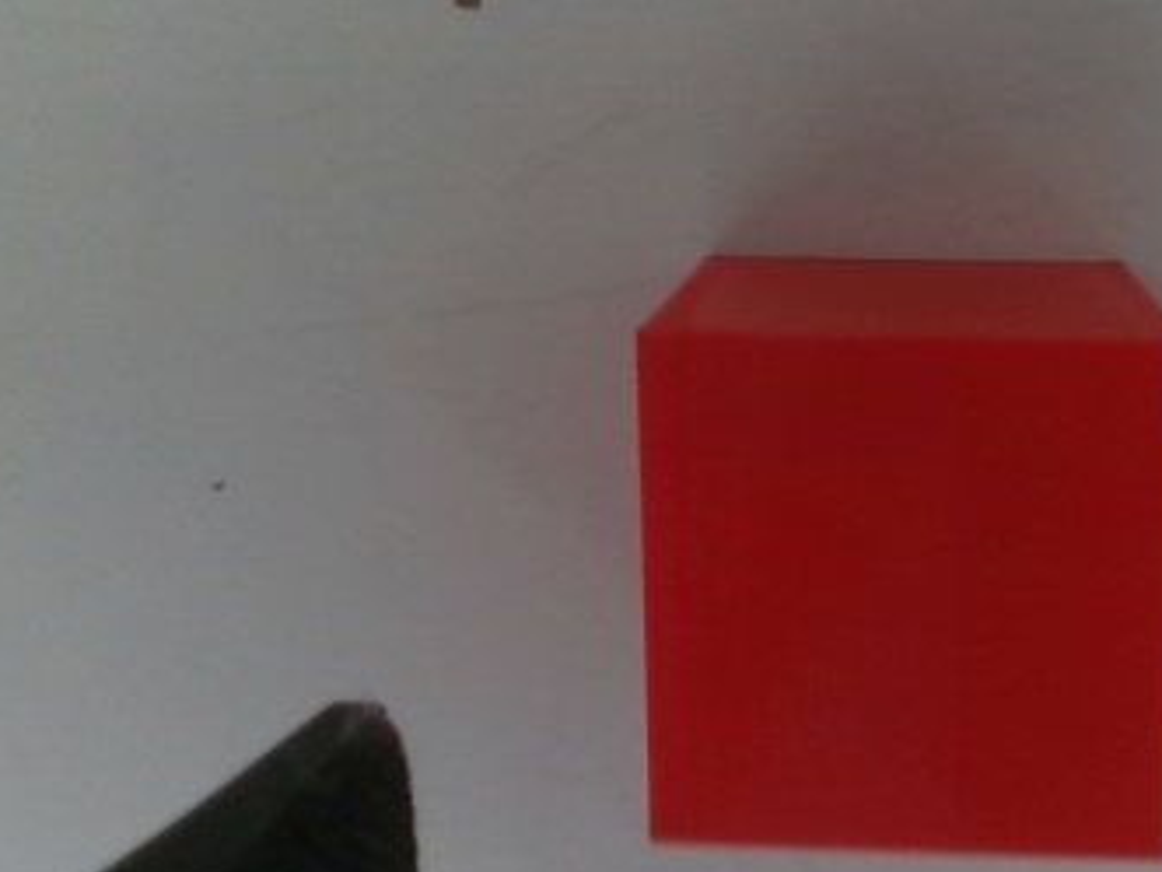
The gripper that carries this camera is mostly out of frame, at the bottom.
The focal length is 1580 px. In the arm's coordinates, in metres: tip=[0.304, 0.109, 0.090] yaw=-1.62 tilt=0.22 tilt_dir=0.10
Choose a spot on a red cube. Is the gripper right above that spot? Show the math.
Red cube: pixel (911, 551)
Spot straight below the gripper: (881, 757)
Error right in the picture ≈ 0.002 m
Error up in the picture ≈ 0.018 m
Picture right, in the arm's axes = (cos(yaw), sin(yaw)) = (cos(-1.62), sin(-1.62)) = (-0.049, -0.999)
Picture up, in the arm's axes = (-sin(yaw), cos(yaw)) = (0.999, -0.049)
Move = error right · picture right + error up · picture up = 0.002 · (-0.049, -0.999) + 0.018 · (0.999, -0.049) = (0.018, -0.003) m
New position = tip + move = (0.304, 0.109) + (0.018, -0.003) = (0.322, 0.106) m
Length of the move = √(0.018² + (-0.003)²) = 0.018 m
Lined up (within 0.02 m)? 0.018 < 0.02, so yes
